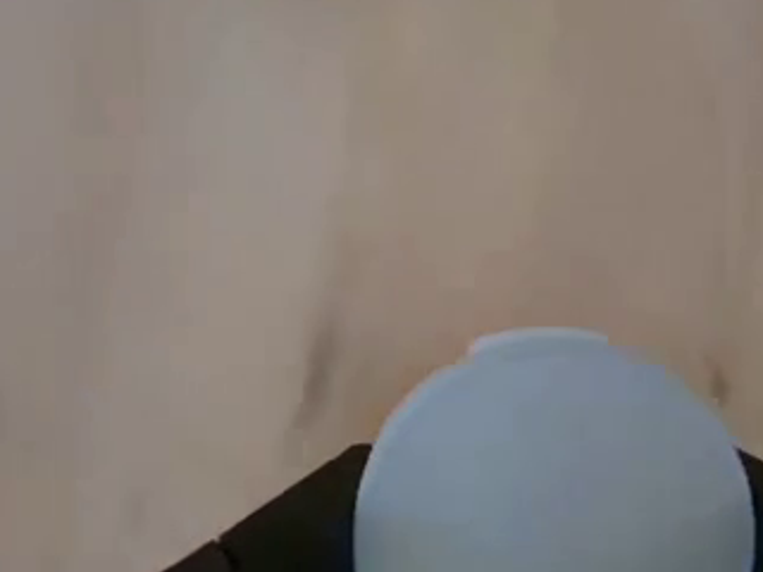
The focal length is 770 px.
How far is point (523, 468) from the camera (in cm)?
8.8
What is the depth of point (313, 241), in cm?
17.6
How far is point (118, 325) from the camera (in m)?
0.177
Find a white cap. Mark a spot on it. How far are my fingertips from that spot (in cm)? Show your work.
Where the fingertips would meet: pixel (514, 478), depth ≈ 11.0 cm
White cap: pixel (556, 513), depth ≈ 8.8 cm
Ahead = object depth - fingertip depth = 8.8 - 11.0 = -2.2 cm
Right of the fingertips ≈ 0.3 cm
Down from the fingertips ≈ 0.0 cm
Total distance = √(ahead² + right² + down²) = √((-2.2)² + 0.3² + 0.0²) = 2.2 cm
